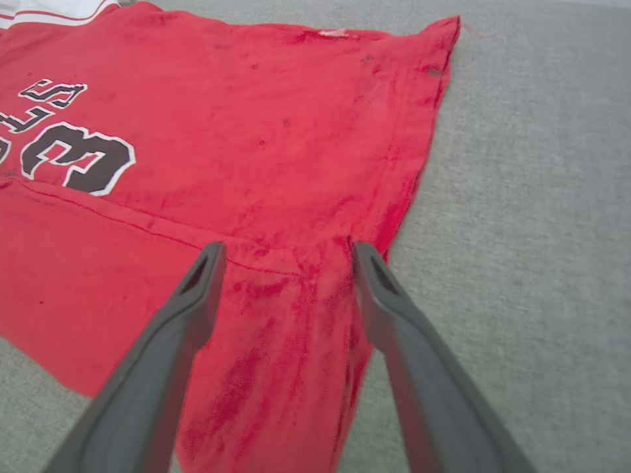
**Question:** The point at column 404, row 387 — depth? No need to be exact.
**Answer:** approx. 0.07 metres

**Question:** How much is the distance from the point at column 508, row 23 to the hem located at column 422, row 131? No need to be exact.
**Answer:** approx. 0.14 metres

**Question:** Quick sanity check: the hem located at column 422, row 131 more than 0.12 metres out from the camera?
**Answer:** yes

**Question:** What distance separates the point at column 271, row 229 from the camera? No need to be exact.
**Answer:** approx. 0.14 metres

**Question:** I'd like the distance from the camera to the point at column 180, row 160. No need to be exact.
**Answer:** approx. 0.17 metres

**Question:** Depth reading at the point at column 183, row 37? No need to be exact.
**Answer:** approx. 0.22 metres

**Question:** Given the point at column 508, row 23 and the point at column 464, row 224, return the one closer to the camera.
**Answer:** the point at column 464, row 224

